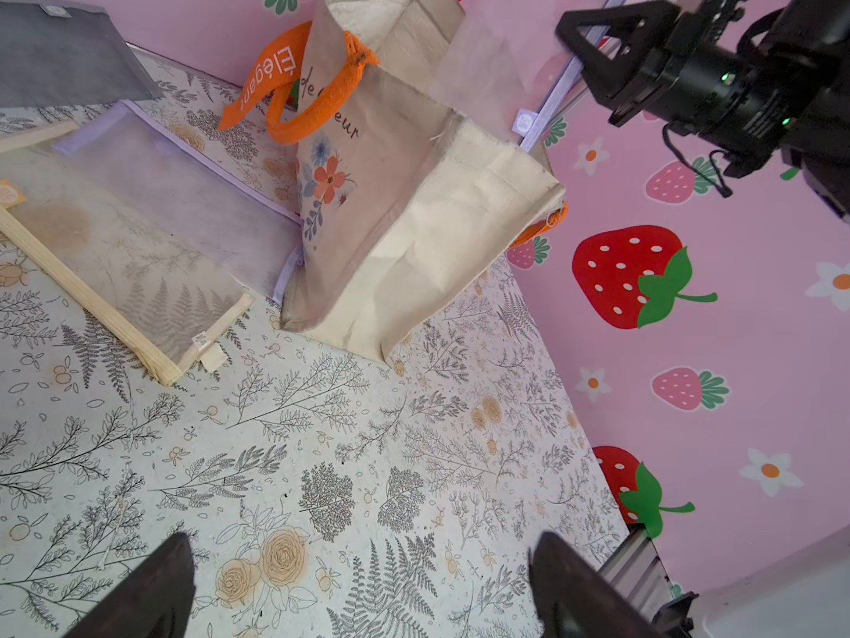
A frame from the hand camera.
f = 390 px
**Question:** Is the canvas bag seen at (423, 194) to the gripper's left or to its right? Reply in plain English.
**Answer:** Aligning the TCP with the canvas bag seen at (423, 194) requires a shift to the right.

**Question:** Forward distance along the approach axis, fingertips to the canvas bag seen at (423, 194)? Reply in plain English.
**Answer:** Looking down the gripper's axis, the fingertips are behind the canvas bag seen at (423, 194) by 256 millimeters.

